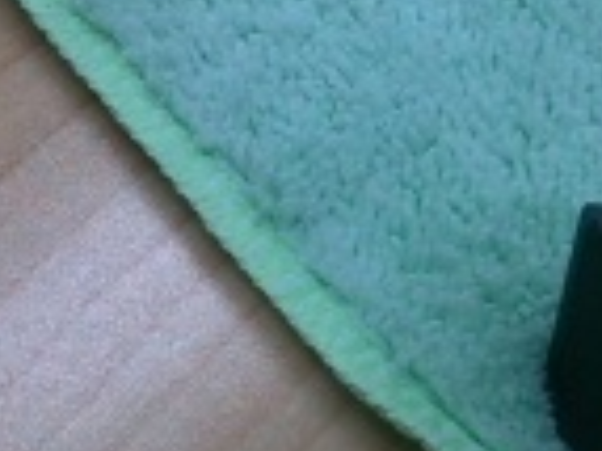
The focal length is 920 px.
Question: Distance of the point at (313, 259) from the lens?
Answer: Around 3.9 inches

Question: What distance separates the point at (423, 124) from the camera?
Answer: Around 4.3 inches

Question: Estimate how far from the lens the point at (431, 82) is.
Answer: Around 4.4 inches

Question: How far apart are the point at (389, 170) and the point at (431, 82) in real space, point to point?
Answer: Around 0.5 inches

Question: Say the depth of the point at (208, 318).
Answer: Around 4.1 inches

